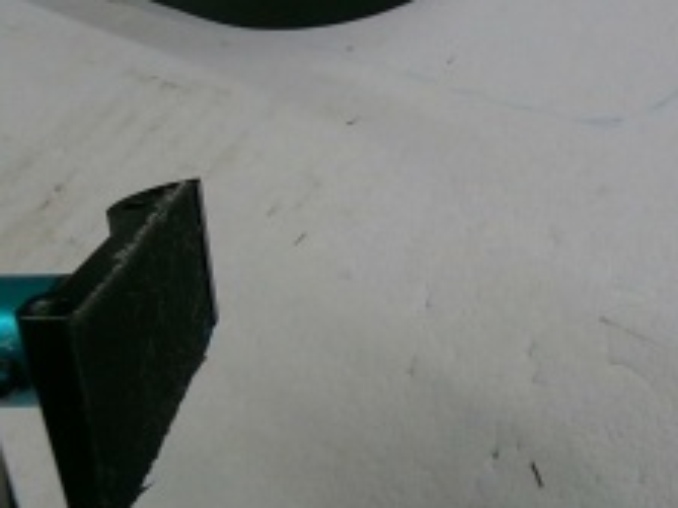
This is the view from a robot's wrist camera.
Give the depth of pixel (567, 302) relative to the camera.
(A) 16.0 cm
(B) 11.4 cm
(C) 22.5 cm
A
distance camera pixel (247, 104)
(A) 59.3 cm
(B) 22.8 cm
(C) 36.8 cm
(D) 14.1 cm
B
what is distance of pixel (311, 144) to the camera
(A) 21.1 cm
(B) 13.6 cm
A
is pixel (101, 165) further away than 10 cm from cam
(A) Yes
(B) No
A
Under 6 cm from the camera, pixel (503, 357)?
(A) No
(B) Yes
A
